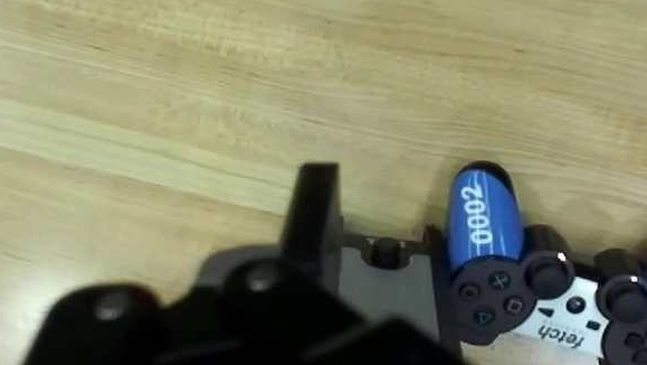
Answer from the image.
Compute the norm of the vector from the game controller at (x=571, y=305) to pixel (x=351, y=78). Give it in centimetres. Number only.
17.0
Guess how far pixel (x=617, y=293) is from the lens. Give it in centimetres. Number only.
41.9
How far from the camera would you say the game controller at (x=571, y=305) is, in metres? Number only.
0.432
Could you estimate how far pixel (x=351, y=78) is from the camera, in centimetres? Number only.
45.0
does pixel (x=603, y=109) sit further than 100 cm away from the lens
No.
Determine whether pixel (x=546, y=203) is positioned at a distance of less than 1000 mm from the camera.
Yes.
